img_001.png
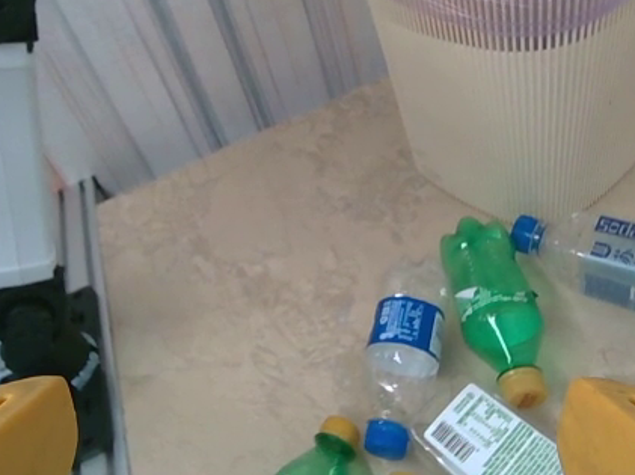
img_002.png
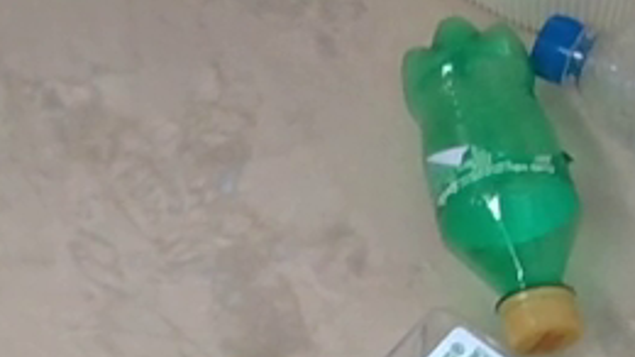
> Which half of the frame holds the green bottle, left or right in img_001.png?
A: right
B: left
A: right
